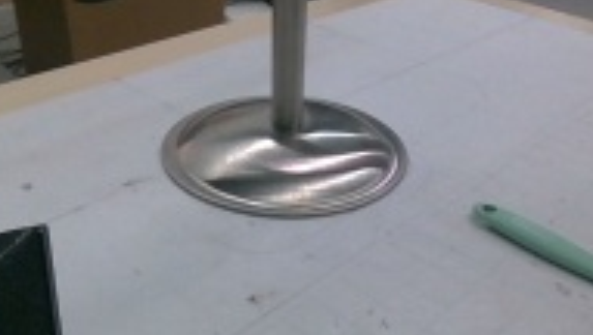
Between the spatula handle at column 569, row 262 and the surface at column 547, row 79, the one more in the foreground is the spatula handle at column 569, row 262.
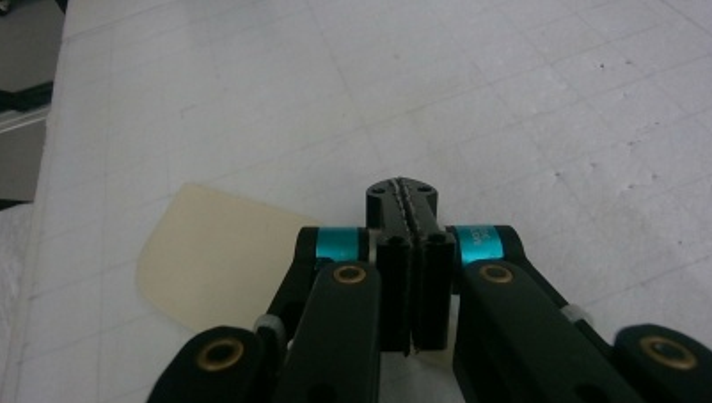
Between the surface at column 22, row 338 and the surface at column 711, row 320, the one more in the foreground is the surface at column 711, row 320.
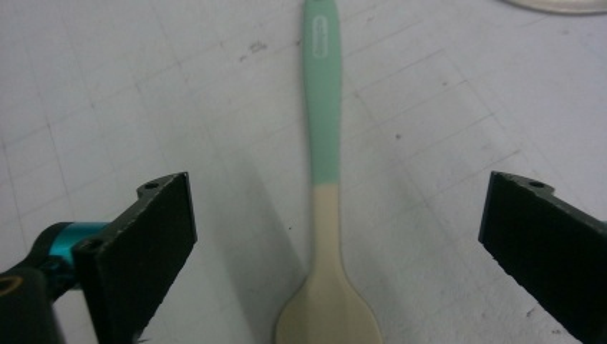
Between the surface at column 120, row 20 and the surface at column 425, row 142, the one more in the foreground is the surface at column 425, row 142.
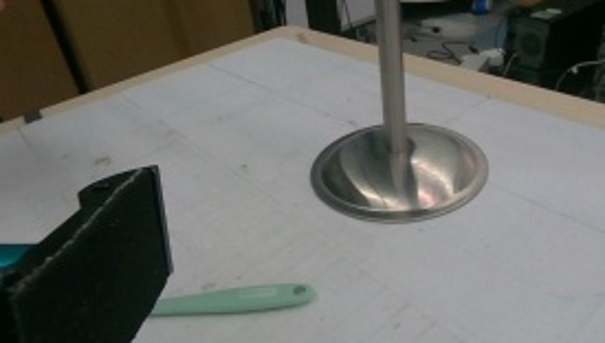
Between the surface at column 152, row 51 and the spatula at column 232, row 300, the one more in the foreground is the spatula at column 232, row 300.
